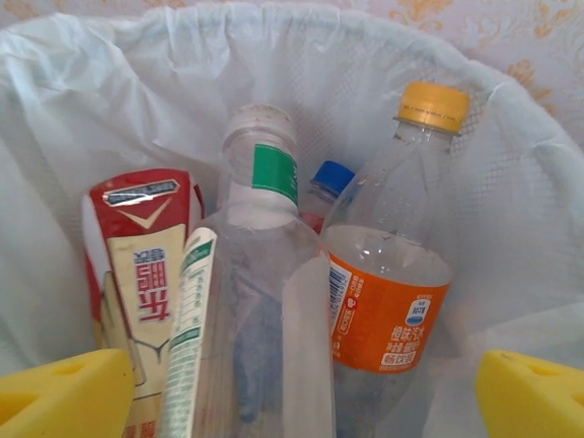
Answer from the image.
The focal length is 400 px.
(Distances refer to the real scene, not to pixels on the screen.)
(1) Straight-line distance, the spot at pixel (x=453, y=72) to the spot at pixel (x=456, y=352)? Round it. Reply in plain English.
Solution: Between the spot at pixel (x=453, y=72) and the spot at pixel (x=456, y=352), the distance is 0.13m.
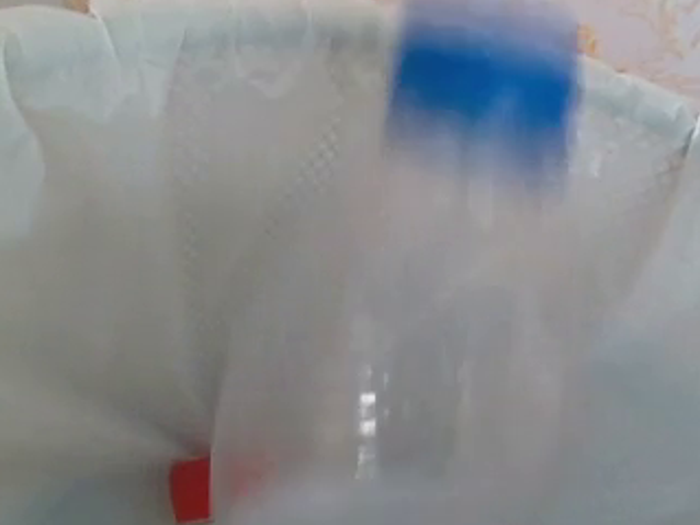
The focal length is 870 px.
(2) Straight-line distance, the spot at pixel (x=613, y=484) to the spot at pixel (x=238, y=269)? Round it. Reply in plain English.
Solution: Between the spot at pixel (x=613, y=484) and the spot at pixel (x=238, y=269), the distance is 0.11m.
